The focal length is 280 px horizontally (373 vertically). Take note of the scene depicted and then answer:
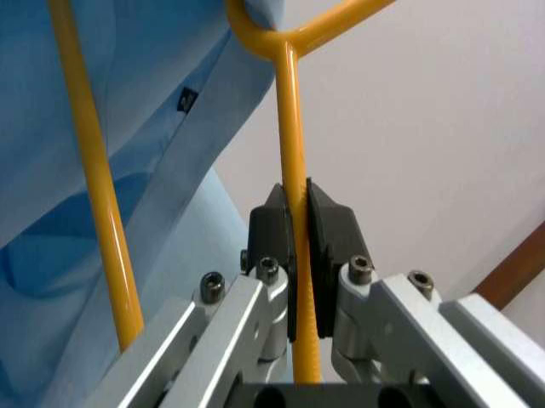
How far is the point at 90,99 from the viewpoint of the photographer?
140 millimetres

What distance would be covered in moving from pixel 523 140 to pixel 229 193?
26.31 inches

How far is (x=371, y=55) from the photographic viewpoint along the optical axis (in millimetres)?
599

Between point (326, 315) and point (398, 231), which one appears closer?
point (326, 315)

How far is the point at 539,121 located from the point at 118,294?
86.1 cm

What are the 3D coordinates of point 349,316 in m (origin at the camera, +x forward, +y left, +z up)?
(0.087, -0.025, -0.026)

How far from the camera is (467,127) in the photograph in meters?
0.613

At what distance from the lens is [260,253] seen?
0.096 meters

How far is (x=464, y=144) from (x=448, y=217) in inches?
5.00

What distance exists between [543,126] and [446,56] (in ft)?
0.842

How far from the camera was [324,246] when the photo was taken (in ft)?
0.322

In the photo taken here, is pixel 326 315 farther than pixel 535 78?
No

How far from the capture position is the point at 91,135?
0.455 feet

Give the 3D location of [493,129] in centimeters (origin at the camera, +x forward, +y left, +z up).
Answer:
(61.6, -50.5, 12.8)

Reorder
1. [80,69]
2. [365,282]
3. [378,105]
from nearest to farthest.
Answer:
1. [365,282]
2. [80,69]
3. [378,105]

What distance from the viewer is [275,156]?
23.36 inches

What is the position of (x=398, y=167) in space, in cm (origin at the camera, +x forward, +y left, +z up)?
(60.6, -28.5, 6.2)

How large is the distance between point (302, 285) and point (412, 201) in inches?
22.71

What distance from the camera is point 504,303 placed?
545mm

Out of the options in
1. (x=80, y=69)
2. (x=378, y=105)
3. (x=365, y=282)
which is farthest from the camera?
(x=378, y=105)

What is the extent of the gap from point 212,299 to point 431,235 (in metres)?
0.648

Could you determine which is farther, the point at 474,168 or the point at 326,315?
the point at 474,168

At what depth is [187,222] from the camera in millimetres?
479
